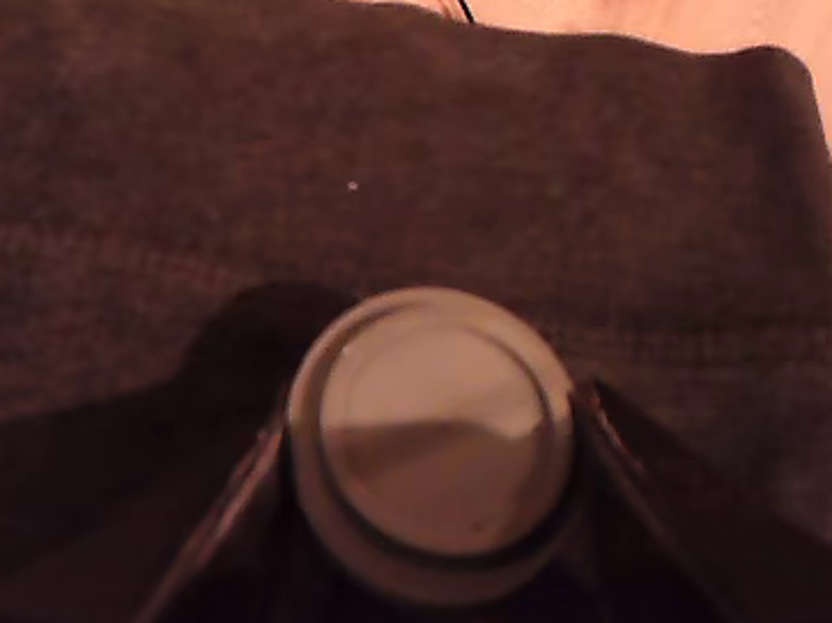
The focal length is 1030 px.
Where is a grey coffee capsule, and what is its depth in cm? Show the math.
Pixel: (433, 442)
Endpoints: (430, 288), (430, 605)
Apparent size = 605 - 288 = 317 px
Physical size ≈ 3.5 cm
Depth = focal length × physical size / apparent size = 1030 × 3.5 / 317 = 11.4 cm
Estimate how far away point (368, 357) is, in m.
0.12
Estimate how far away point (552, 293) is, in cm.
16.9
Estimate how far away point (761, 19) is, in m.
1.23
